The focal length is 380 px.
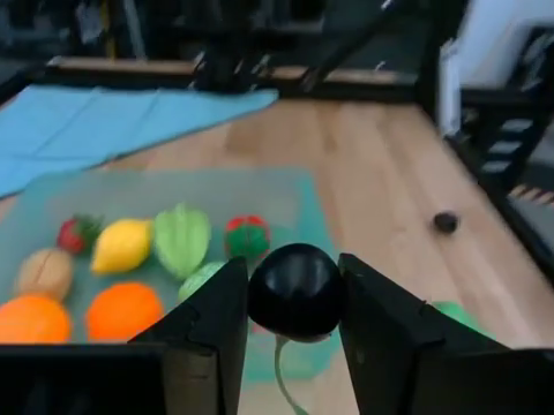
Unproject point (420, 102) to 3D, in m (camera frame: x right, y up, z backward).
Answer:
(0.256, 0.189, -0.682)

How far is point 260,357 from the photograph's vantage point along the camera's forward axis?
0.269 m

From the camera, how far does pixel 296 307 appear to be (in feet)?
0.283

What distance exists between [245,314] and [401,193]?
40.5cm

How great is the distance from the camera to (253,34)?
0.626 meters

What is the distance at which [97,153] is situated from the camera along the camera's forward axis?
482mm

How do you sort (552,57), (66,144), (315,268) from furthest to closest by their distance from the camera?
(552,57), (66,144), (315,268)

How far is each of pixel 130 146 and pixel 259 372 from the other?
1.189ft

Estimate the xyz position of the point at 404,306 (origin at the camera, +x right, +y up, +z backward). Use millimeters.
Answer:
(25, -20, -76)

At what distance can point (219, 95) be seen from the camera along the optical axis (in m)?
0.656

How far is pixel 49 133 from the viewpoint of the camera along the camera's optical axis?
52.0cm

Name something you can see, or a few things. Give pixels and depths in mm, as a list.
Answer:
- lemon (124,244): 310 mm

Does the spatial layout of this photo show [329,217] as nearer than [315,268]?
No

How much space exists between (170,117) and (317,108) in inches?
9.88

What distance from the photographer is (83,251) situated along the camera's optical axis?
33.6cm

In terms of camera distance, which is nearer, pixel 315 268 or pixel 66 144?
pixel 315 268

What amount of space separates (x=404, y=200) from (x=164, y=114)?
38.2 centimetres

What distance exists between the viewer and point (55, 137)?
509mm
